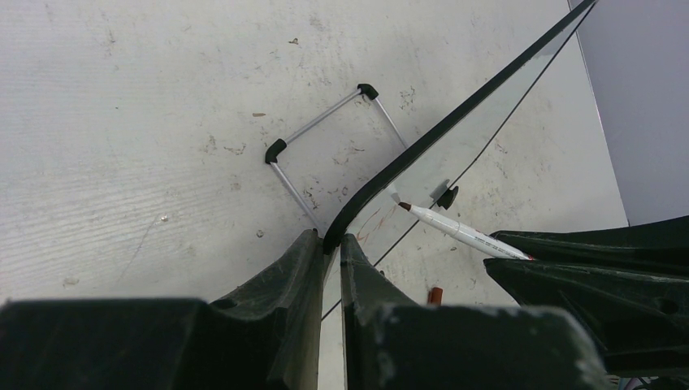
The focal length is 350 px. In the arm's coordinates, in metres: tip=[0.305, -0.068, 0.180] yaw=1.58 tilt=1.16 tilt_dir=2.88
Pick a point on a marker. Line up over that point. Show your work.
Marker: at (455, 229)
Where the gripper would land: (229, 253)
Offset right in the image ≈ 0.080 m
Offset up in the image ≈ 0.009 m
Image right, in the arm's axes = (cos(yaw), sin(yaw)) = (cos(1.58), sin(1.58)) = (-0.009, 1.000)
Image up, in the arm's axes = (-sin(yaw), cos(yaw)) = (-1.000, -0.009)
Move = offset right × image right + offset up × image up = 0.080 × (-0.009, 1.000) + 0.009 × (-1.000, -0.009) = (-0.010, 0.080) m
New position = tip + move = (0.305, -0.068) + (-0.010, 0.080) = (0.295, 0.012) m
Length of the move = √((-0.010)² + 0.080²) = 0.081 m
Lined up to begin with (within 0.02 m)? 0.081 ≥ 0.02, so no
